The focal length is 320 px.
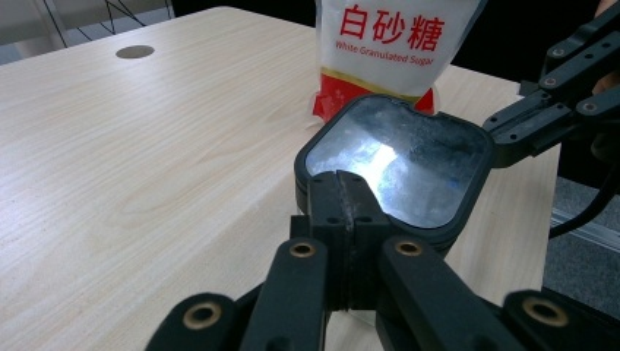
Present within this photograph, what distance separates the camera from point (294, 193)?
0.814 ft

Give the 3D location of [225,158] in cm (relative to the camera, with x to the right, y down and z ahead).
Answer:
(-7.3, -1.5, 27.5)

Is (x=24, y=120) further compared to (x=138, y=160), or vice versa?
(x=24, y=120)

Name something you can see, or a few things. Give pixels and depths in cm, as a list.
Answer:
- sugar pouch [392, 44]: 23.1 cm

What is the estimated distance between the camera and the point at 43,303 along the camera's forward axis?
0.574ft

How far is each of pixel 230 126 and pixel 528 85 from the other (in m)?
0.380

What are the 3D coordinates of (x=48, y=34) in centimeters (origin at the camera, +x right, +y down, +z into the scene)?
(-108.9, -59.0, 131.4)

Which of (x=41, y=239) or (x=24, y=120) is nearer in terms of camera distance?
(x=41, y=239)

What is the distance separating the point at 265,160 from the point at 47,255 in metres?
0.161

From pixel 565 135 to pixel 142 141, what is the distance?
313 mm

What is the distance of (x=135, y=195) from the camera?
0.238m

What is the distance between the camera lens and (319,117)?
33.2cm

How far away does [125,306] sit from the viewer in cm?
17.7

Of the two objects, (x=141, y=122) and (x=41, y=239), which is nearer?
(x=41, y=239)

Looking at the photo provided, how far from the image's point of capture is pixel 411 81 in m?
0.246

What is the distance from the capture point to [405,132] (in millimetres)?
155

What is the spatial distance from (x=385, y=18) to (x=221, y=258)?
19.7 cm

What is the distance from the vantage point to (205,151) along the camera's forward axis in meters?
0.280
